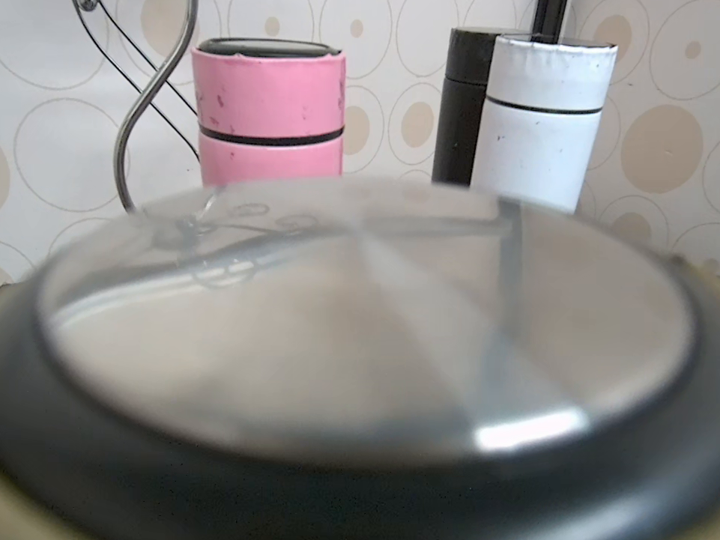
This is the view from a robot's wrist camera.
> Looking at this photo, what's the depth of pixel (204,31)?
21.7 in
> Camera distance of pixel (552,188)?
11.4 in
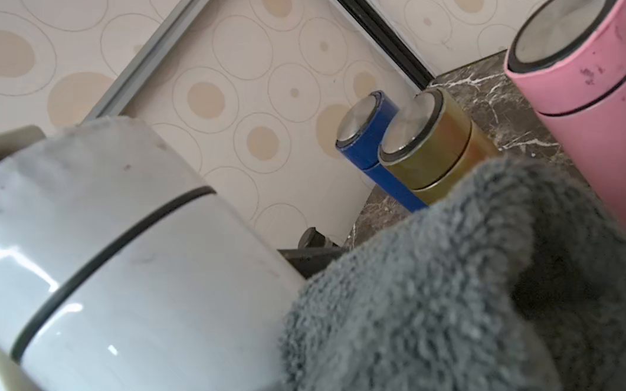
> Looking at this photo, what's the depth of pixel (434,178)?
9.8 in
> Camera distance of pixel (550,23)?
7.3 in
